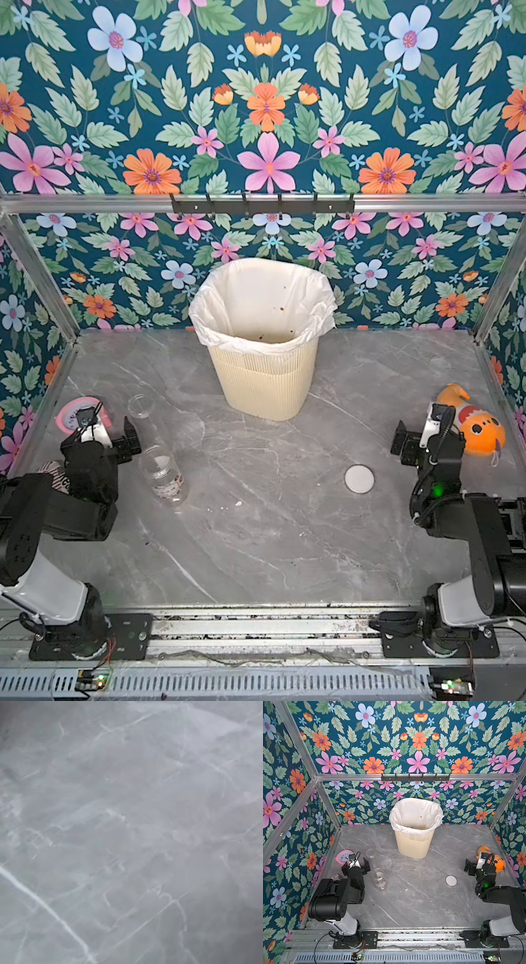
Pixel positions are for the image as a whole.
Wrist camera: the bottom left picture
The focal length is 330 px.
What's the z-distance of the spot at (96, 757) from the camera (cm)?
It's 32.1 cm away.

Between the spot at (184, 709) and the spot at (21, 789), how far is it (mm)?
It's about 151 mm.

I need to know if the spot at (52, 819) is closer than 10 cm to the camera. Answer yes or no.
No

